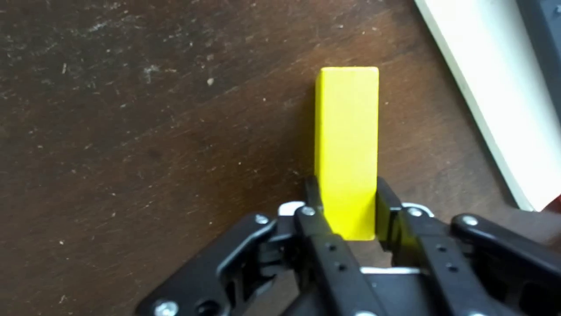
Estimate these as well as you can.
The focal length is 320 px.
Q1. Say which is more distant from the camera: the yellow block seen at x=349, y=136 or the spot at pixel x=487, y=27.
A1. The spot at pixel x=487, y=27 is further away.

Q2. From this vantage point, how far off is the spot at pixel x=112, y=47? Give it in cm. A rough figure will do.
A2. The camera is 16 cm from the spot at pixel x=112, y=47.

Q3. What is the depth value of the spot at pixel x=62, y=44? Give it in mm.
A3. Maybe 159 mm.

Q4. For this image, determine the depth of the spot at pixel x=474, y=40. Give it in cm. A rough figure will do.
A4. Roughly 18 cm.

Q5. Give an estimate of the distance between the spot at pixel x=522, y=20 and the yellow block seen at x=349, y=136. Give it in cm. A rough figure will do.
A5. Around 13 cm, point to point.

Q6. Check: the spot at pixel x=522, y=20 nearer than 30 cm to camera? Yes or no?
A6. yes

